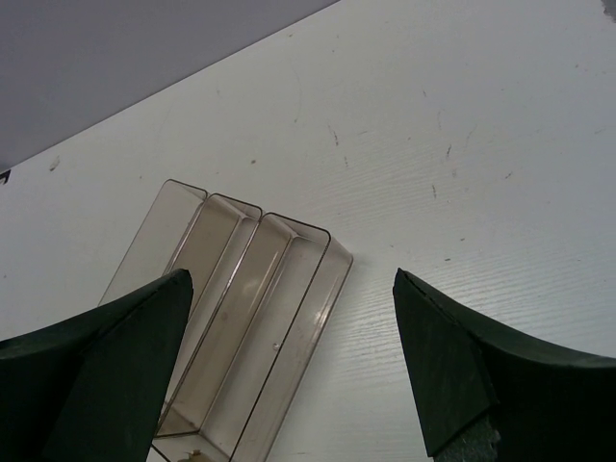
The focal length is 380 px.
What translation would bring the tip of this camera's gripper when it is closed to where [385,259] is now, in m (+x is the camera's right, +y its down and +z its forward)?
(0.078, 0.005, 0.204)

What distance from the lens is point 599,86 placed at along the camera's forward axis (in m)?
0.32

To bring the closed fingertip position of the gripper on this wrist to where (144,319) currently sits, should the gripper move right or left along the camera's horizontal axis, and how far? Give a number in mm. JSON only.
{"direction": "left", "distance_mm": 40}

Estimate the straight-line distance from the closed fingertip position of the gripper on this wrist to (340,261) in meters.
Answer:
0.23

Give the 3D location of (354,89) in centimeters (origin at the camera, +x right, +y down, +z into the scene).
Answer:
(5.5, -17.5, 44.6)

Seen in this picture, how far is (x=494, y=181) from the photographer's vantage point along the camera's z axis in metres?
0.33

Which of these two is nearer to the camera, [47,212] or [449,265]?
[449,265]

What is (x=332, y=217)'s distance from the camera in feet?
1.30

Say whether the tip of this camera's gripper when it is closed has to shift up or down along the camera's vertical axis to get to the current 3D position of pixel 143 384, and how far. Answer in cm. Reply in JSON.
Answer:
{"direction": "down", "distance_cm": 2.5}

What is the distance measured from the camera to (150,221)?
44.7 cm

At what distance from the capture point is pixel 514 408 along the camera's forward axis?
0.213 feet

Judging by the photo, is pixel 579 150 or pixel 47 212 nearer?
pixel 579 150

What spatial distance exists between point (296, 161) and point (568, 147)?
26.7 cm

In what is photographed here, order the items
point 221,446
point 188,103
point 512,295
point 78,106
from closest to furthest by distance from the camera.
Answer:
point 512,295 < point 221,446 < point 188,103 < point 78,106

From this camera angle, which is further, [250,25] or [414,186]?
[250,25]

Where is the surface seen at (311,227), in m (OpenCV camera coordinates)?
(0.003, -0.008, 0.333)

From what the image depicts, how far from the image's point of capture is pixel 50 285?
57.5 cm

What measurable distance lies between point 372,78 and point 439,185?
0.550ft

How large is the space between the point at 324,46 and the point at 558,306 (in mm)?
407

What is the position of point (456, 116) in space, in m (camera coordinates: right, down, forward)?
(0.148, -0.119, 0.373)

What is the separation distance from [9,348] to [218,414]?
13.36 inches

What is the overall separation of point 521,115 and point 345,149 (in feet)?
0.57

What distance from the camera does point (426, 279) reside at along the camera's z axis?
12.98 inches

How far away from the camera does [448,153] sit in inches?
14.33

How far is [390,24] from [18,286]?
688mm

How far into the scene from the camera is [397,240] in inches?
13.95

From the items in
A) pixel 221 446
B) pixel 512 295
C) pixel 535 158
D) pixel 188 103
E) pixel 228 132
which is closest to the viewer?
pixel 512 295
